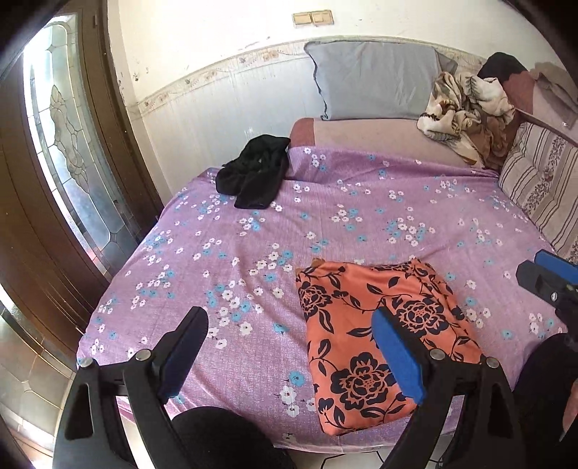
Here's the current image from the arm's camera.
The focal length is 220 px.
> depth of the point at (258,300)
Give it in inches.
15.4 in
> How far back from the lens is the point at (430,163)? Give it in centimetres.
59.9 cm
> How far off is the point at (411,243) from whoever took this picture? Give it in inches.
17.3 in
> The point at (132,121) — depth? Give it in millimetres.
828 mm
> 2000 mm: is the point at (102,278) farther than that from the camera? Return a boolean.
false
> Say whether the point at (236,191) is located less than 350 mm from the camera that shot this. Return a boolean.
false
